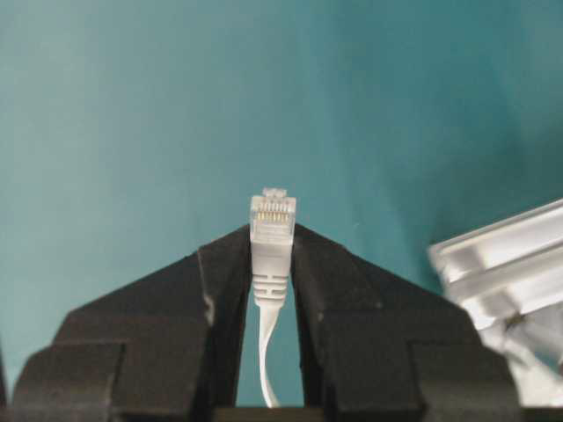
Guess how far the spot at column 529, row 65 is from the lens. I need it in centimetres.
22.4 centimetres

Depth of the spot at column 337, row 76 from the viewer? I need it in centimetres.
23.2 centimetres

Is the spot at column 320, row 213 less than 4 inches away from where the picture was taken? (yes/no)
No

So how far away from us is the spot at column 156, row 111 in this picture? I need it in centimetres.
23.9 centimetres

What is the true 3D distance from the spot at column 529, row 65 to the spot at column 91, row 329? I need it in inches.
8.1 inches

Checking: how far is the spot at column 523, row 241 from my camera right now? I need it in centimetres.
19.8 centimetres

